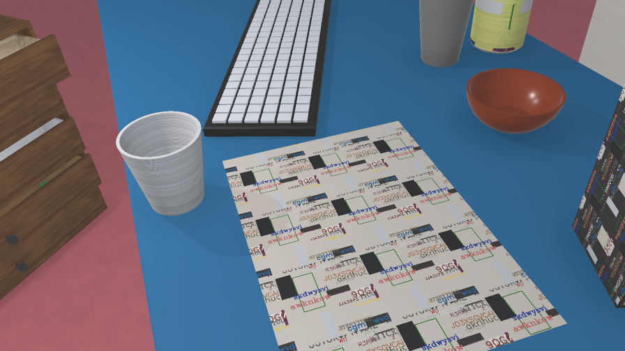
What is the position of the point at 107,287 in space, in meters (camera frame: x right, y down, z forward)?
(-0.591, 0.325, 1.494)

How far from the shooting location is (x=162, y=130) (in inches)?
20.12

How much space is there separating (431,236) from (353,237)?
70 mm

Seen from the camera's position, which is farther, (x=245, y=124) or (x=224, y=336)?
(x=245, y=124)

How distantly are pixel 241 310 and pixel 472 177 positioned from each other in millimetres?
267

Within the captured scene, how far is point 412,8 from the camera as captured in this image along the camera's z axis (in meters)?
0.868

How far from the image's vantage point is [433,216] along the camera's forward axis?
0.483 m

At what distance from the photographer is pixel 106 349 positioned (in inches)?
52.65

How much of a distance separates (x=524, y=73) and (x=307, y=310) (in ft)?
1.281

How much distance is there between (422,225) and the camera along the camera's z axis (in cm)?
47.4

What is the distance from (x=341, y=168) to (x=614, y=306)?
273 mm

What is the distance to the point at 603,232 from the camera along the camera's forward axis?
0.410 m

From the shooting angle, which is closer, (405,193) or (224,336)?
(224,336)

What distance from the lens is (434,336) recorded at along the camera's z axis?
38.5 cm

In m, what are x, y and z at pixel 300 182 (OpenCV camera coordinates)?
(-0.012, 0.007, 0.532)

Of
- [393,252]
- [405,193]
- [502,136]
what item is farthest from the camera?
[502,136]

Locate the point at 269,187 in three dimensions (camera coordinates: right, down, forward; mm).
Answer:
(-44, 12, 528)

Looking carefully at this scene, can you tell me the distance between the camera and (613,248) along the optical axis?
39.5cm

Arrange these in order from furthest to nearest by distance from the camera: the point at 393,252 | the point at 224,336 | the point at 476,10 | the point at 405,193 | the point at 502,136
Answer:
1. the point at 476,10
2. the point at 502,136
3. the point at 405,193
4. the point at 393,252
5. the point at 224,336

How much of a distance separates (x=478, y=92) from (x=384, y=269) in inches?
11.02

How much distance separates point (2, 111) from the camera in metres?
1.230

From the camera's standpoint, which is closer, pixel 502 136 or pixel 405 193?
pixel 405 193

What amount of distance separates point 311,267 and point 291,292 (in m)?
0.030
